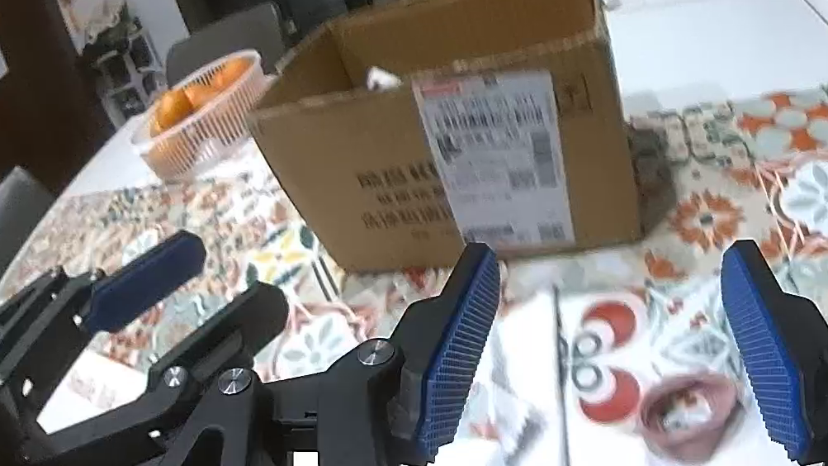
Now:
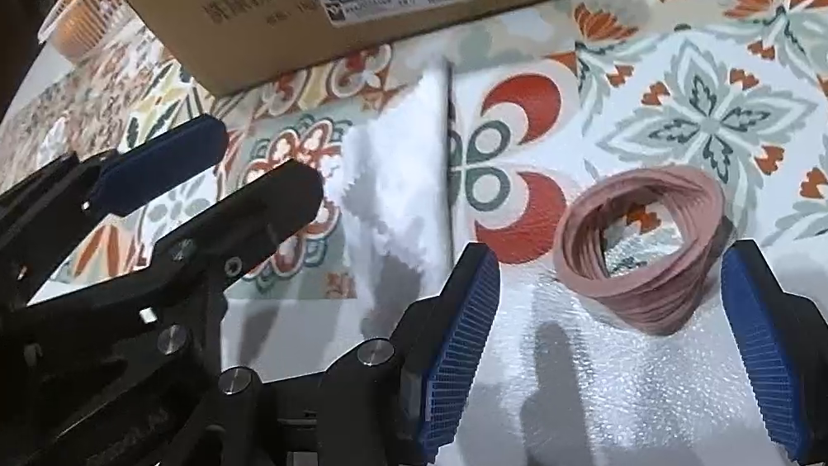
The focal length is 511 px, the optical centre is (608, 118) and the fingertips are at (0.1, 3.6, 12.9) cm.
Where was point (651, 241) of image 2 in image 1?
[692, 412]
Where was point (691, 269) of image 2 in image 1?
[716, 430]
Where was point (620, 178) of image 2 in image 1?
[675, 378]
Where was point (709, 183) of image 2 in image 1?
[729, 382]
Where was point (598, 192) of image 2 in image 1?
[661, 386]
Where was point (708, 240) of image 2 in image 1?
[727, 413]
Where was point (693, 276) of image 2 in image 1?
[718, 432]
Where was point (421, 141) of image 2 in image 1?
[540, 341]
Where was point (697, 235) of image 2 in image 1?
[721, 409]
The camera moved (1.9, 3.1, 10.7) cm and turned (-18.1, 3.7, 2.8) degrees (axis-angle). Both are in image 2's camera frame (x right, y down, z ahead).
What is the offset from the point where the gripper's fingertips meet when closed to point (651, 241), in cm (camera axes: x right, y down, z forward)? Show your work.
In image 1: (692, 412)
Lens distortion: too large to triangulate
Depth: about 15.4 cm
Right of the camera = (x - centre x) * depth / focal length = (651 - 608) * 15.4 / 511 = 1.3 cm
Down from the camera = (y - centre y) * depth / focal length = (241 - 118) * 15.4 / 511 = 3.7 cm
From the fingertips = (right, down, depth) - fingertips = (1.3, 3.7, 15.4) - (0.1, 3.6, 12.9) = (1.2, 0.1, 2.5) cm
Would closing now pinch that exact spot? no
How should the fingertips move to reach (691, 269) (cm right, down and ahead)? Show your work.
In image 1: (716, 430)
Lens distortion: too large to triangulate
Depth: about 13.1 cm
Right of the camera = (x - centre x) * depth / focal length = (691 - 608) * 13.1 / 511 = 2.1 cm
Down from the camera = (y - centre y) * depth / focal length = (269 - 118) * 13.1 / 511 = 3.9 cm
From the fingertips = (right, down, depth) - fingertips = (2.1, 3.9, 13.1) - (0.1, 3.6, 12.9) = (2.0, 0.3, 0.2) cm
Would closing now pinch that exact spot? maybe
